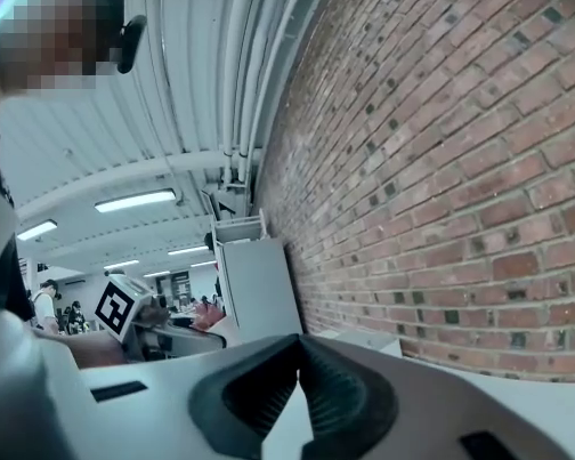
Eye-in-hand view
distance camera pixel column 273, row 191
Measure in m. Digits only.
1.79

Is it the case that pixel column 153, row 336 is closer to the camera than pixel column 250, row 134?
yes

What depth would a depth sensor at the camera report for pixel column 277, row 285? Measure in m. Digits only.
1.34

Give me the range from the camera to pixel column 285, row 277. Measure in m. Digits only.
1.39

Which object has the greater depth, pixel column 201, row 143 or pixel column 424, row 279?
pixel column 201, row 143

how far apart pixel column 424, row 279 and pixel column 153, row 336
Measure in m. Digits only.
0.62

